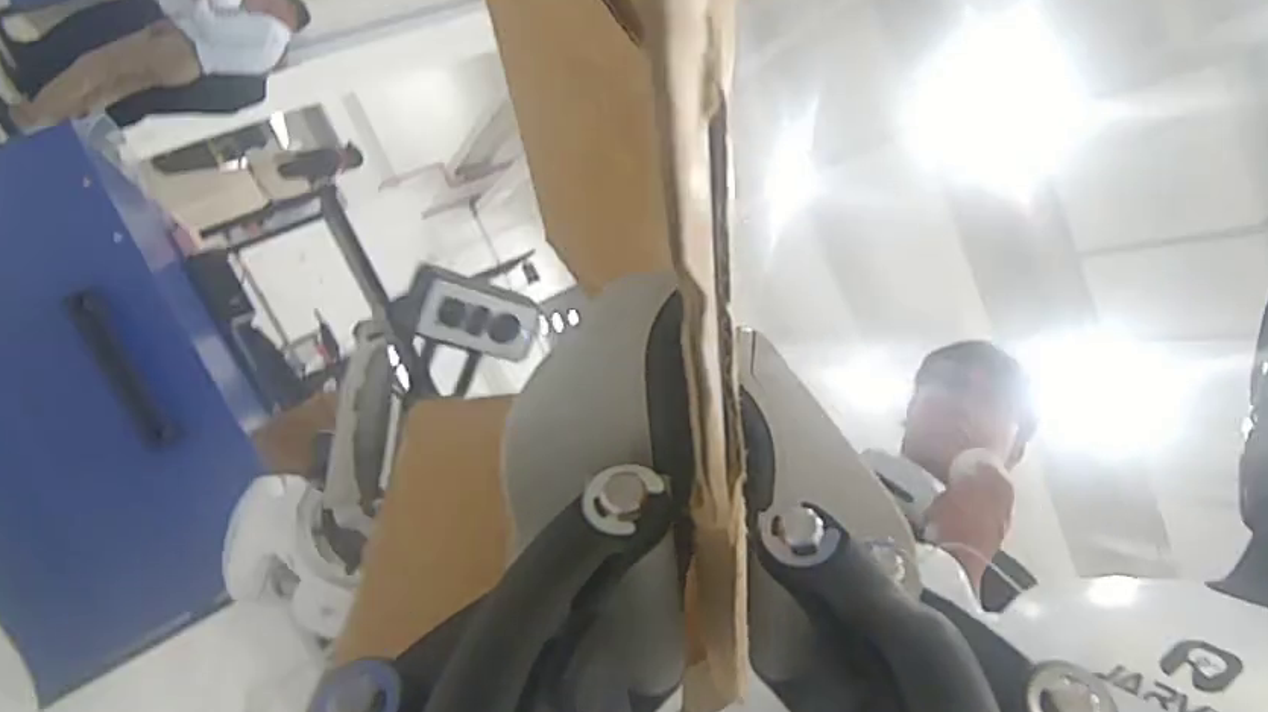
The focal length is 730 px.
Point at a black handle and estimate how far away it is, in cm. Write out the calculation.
Position in the image: (90, 313)
Edge pixels: (77, 292), (166, 445)
Size in the image = sqrt((166 - 77)^2 + (445 - 292)^2) = 177 px
Actual size ≈ 13.6 cm
Distance = focal length * actual size / size in the image = 730 * 13.6 / 177 = 56.1 cm
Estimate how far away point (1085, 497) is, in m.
5.739
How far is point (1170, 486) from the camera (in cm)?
534.1
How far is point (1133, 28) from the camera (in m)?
4.369
